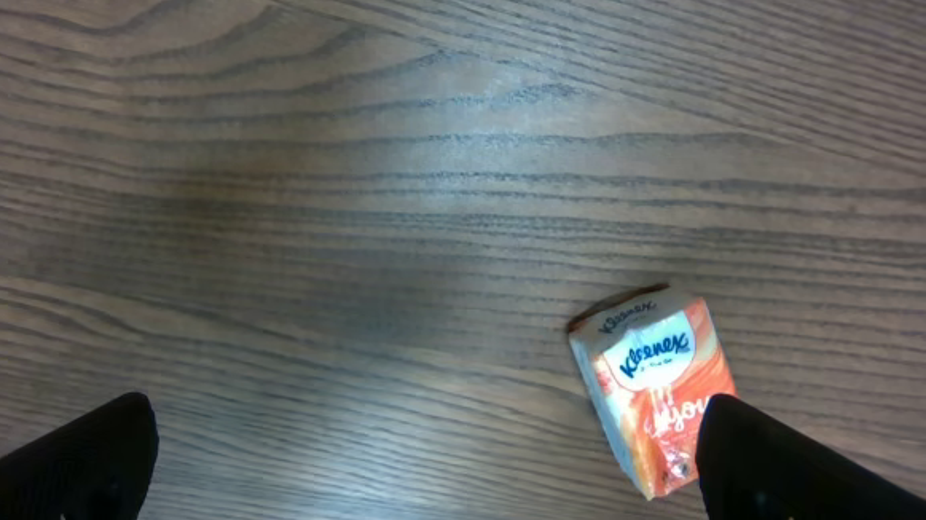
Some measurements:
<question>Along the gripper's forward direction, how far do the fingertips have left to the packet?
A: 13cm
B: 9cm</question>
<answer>B: 9cm</answer>
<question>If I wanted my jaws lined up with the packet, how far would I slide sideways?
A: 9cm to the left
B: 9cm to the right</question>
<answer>B: 9cm to the right</answer>
